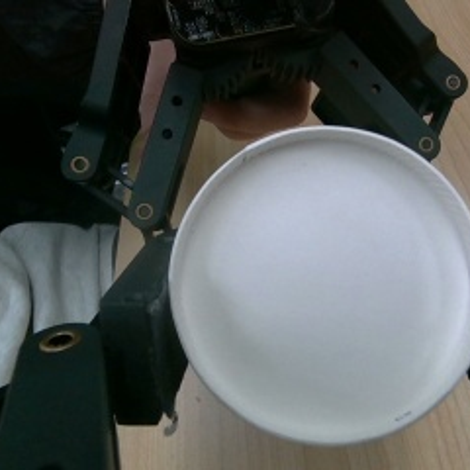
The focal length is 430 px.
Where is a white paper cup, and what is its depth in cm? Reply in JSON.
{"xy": [328, 269], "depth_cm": 7.8}
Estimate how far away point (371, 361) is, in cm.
7.5
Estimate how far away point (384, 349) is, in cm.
7.6
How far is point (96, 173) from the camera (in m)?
0.125
